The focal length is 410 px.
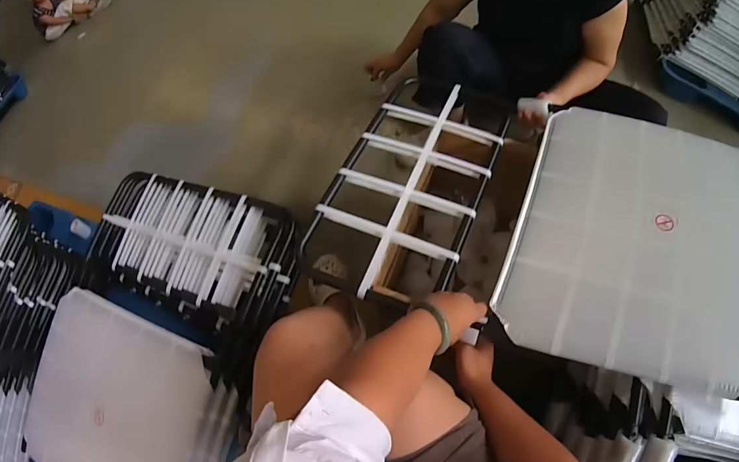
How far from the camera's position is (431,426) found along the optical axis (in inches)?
17.21

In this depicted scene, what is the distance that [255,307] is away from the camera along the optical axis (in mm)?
803

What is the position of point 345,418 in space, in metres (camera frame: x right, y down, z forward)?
(-0.021, 0.144, 0.290)

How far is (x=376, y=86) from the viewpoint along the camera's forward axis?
1295 millimetres

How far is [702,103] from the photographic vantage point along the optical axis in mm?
1371

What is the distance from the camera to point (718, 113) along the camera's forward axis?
1373 millimetres

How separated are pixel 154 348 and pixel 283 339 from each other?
0.407m

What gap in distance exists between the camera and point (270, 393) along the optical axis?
1.530ft

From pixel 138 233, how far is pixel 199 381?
0.436 meters

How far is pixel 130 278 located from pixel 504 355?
0.896 meters

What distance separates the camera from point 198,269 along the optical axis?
2.745 feet

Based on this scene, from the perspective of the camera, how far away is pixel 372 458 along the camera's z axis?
0.958 feet

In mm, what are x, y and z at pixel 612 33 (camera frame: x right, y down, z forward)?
(558, -508, 768)

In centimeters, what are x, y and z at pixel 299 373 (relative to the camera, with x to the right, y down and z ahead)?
(-8.6, 16.9, 46.0)

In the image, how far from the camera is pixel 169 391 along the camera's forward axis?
0.684 metres
